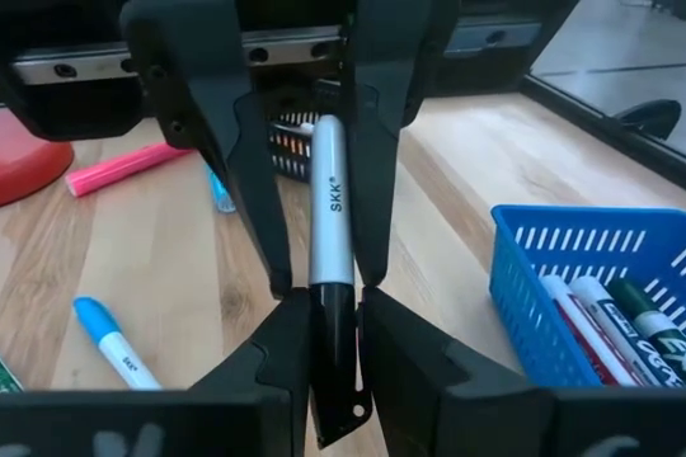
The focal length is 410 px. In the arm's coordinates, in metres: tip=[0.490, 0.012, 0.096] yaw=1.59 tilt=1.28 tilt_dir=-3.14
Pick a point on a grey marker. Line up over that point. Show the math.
Grey marker: pixel (329, 203)
Spot straight below the gripper: (336, 301)
Gap right in the image: about -0.003 m
Gap up in the image: about 0.015 m
Image right, in the arm's axes = (cos(yaw), sin(yaw)) = (cos(1.59), sin(1.59)) = (-0.019, 1.000)
Image up, in the arm's axes = (-sin(yaw), cos(yaw)) = (-1.000, -0.019)
Move = gap right * image right + gap up * image up = -0.003 * (-0.019, 1.000) + 0.015 * (-1.000, -0.019) = (-0.015, -0.003) m
Target = tip + move = (0.490, 0.012) + (-0.015, -0.003) = (0.475, 0.009) m
Length of the move = sqrt((-0.015)^2 + (-0.003)^2) = 0.015 m
Lined up before the move (within 0.02 m)? 0.015 < 0.02, so yes
